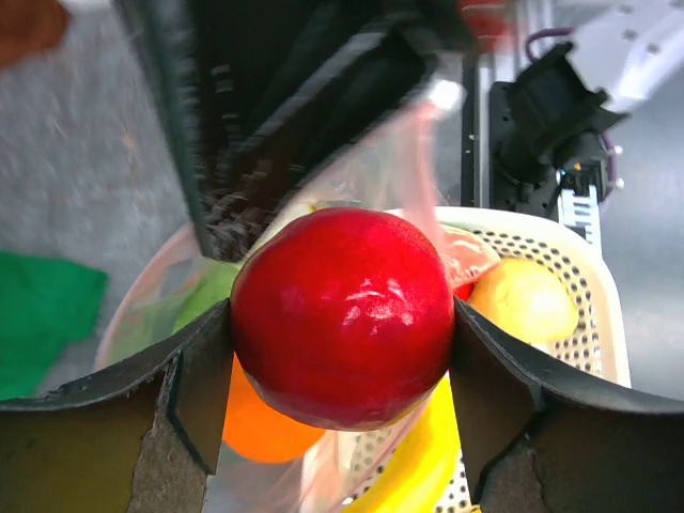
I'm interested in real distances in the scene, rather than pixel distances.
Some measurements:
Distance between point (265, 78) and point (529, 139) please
Looks like 31.9 centimeters.
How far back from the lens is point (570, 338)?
Maybe 37.3 centimeters.
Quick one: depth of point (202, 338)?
That's 10.9 centimeters.
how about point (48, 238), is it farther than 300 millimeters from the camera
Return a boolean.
true
